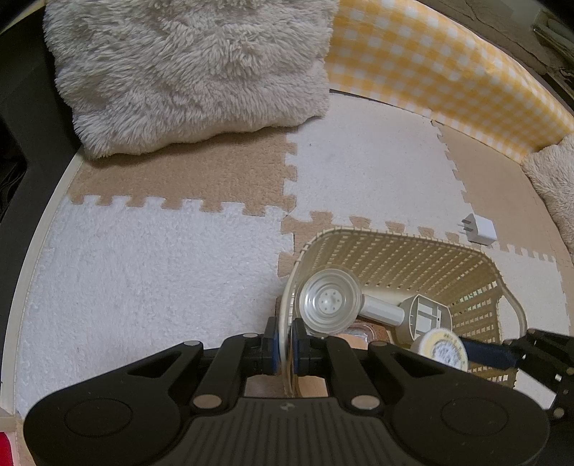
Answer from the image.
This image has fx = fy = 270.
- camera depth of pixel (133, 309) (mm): 222
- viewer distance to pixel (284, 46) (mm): 222
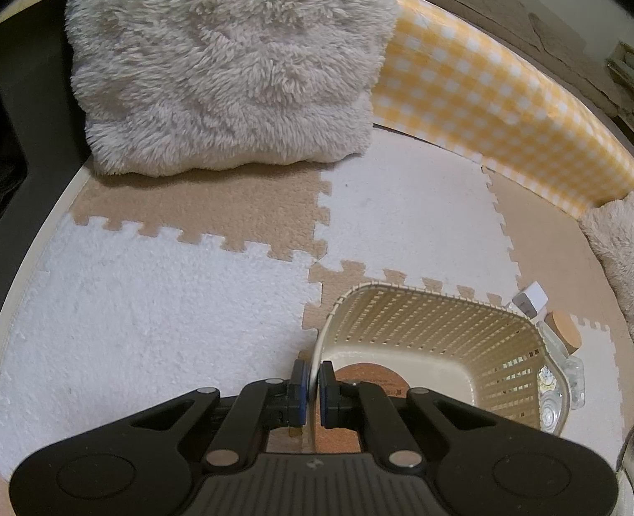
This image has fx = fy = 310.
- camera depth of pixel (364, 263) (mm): 320
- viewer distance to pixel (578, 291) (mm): 398
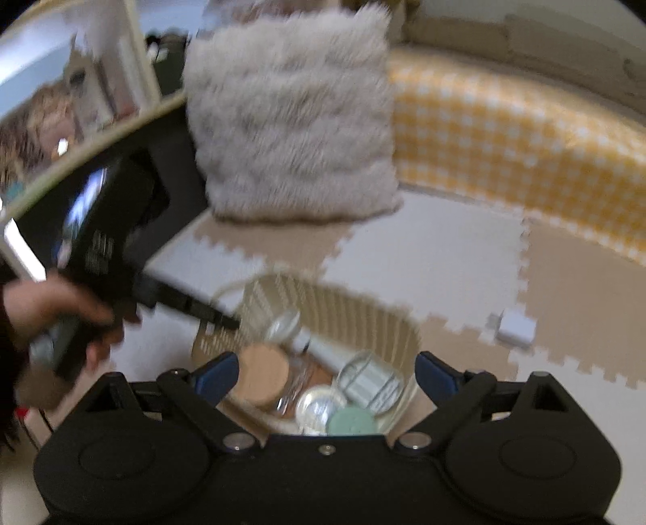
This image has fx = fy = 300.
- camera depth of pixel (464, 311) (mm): 356
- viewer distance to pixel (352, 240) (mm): 479
